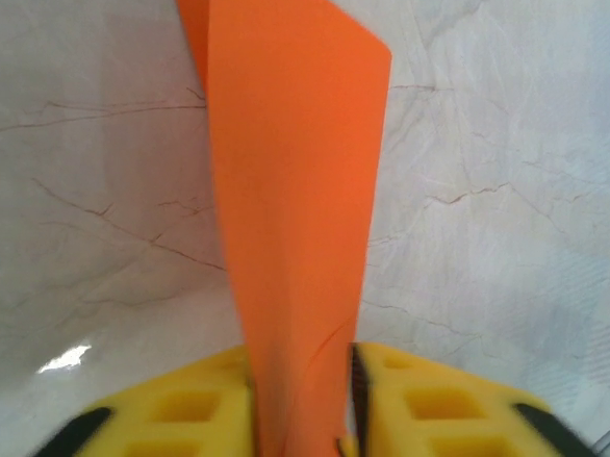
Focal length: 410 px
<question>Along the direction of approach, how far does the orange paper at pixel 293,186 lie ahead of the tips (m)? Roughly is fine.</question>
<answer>The orange paper at pixel 293,186: 0.04 m.</answer>
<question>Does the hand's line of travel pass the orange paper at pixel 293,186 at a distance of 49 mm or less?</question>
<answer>Yes</answer>
